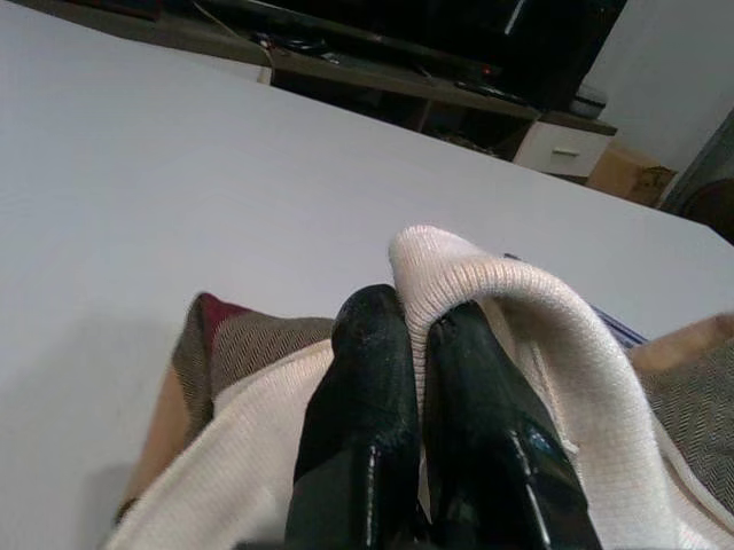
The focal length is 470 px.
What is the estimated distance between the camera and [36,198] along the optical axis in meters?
0.26

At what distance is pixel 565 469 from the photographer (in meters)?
0.06

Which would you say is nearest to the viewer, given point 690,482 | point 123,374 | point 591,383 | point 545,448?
point 545,448

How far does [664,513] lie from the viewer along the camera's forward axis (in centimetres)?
7.6

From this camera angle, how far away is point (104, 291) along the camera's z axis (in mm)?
216

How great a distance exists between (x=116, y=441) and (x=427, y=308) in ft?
0.45

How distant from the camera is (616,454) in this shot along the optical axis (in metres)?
0.08

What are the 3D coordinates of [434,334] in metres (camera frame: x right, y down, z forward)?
(0.010, 0.009, 0.077)

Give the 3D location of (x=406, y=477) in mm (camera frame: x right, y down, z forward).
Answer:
(5, 26, 62)

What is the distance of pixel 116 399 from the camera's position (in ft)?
0.57

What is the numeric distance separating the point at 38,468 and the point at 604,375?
164 millimetres

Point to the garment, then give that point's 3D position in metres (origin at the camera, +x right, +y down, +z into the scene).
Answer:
(516, 298), at (0.025, 0.003, 0.080)

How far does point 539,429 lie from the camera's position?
2.43 inches

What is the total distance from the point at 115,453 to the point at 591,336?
15.4 cm

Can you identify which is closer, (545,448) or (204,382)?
(545,448)

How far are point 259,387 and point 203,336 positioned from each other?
42mm

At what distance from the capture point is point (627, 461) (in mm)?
78

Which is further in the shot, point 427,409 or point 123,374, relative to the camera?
point 123,374
